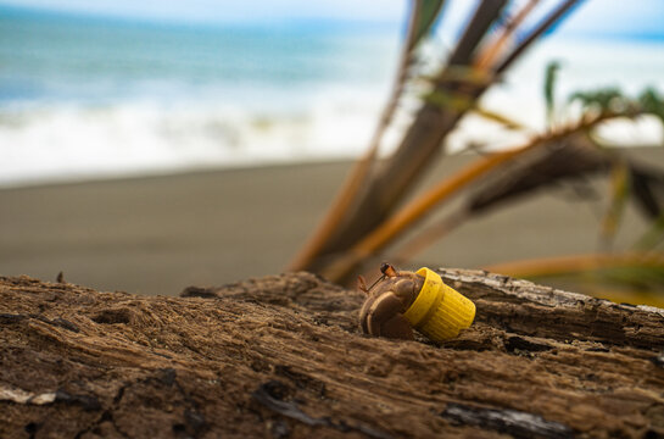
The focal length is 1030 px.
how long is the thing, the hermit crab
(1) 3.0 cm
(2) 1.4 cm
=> 1
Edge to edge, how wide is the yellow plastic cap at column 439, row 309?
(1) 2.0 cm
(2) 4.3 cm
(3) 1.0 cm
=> 1
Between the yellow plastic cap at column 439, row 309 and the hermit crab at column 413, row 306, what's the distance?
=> 0.7 cm
